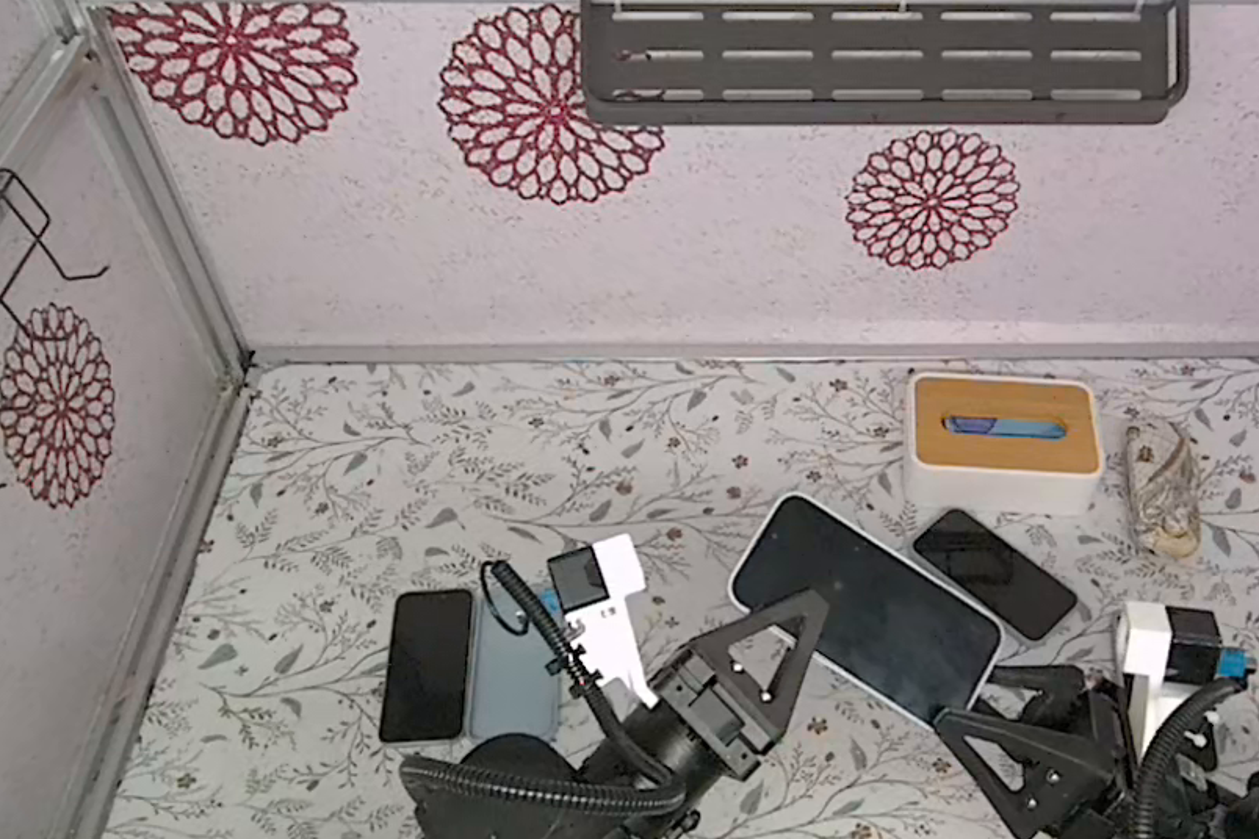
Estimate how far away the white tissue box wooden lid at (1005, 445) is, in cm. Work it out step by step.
Edges: (904, 445), (1106, 445)
Physical size ≈ 18.8 cm
Size in the image = 1106 − 904 = 202 px
Focal length ≈ 1170 px
Depth = focal length × physical size / size in the image = 1170 × 18.8 / 202 = 108.9 cm
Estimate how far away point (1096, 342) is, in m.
1.279
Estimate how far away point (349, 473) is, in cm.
114.3
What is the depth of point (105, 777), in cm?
96.1
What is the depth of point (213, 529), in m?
1.101
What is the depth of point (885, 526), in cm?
109.9
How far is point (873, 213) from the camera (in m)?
1.161
